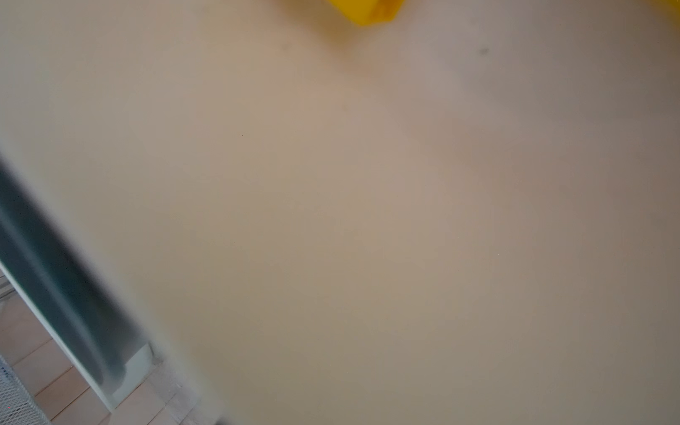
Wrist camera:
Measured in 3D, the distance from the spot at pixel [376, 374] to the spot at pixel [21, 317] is 32.1in.
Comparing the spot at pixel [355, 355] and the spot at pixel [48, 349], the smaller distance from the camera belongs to the spot at pixel [355, 355].
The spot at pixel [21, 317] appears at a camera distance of 19.8in.
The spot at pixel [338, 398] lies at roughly 3.7in from the camera.
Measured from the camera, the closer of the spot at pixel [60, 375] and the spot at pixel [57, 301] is the spot at pixel [57, 301].
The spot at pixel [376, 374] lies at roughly 3.7in from the camera.
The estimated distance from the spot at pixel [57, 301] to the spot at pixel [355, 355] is 6.8in.
